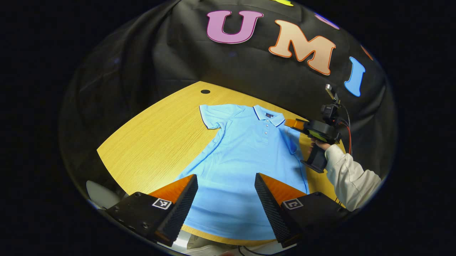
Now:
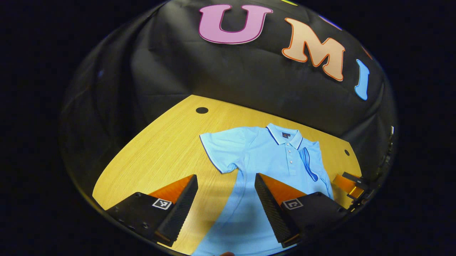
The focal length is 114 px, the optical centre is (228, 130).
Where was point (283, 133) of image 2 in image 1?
[267, 114]
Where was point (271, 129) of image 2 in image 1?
[256, 109]
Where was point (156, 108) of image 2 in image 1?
[170, 91]
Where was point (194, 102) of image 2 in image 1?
[200, 86]
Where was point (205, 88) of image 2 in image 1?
[210, 76]
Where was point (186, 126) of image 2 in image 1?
[191, 101]
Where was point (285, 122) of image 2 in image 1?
[273, 107]
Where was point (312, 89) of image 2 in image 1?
[297, 80]
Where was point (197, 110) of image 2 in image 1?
[201, 91]
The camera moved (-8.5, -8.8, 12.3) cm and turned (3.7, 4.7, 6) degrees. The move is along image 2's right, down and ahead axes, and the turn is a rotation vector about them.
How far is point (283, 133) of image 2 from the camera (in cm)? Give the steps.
In image 1: (267, 114)
Lens distortion: too large to triangulate
Depth by eye ≈ 39.1 cm
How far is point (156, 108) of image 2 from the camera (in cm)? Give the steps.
In image 1: (170, 91)
Lens distortion: too large to triangulate
Depth by eye ≈ 56.8 cm
